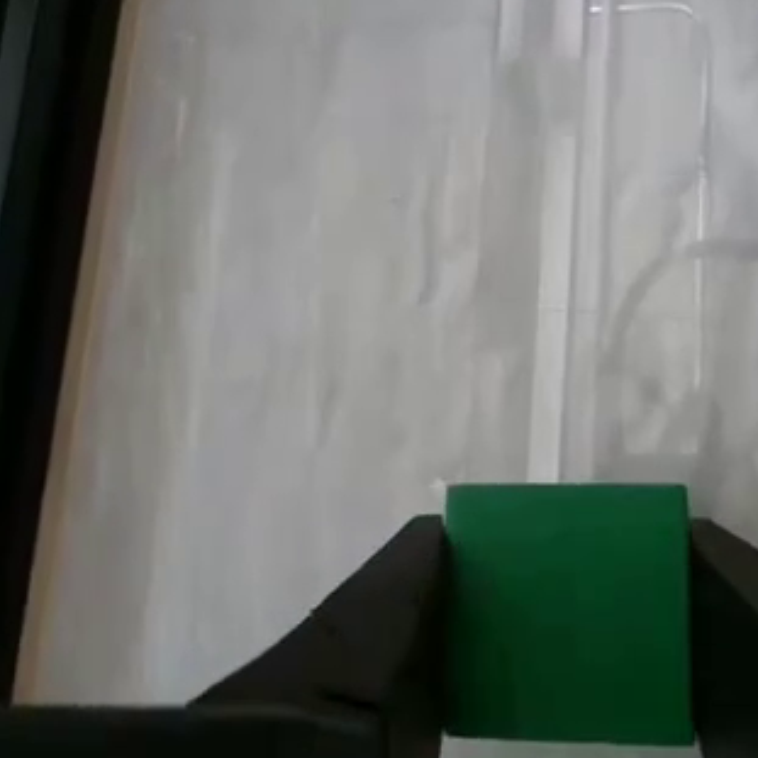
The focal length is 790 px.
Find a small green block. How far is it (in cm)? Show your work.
Location: (569, 637)
Opposite edges: (570, 486), (570, 739)
Apparent size = 739 - 486 = 253 px
Physical size ≈ 3.0 cm
Depth = focal length · physical size / apparent size = 790 · 3.0 / 253 = 9.4 cm
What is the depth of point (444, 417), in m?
0.13
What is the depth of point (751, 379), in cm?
12.2
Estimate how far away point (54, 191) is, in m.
0.15
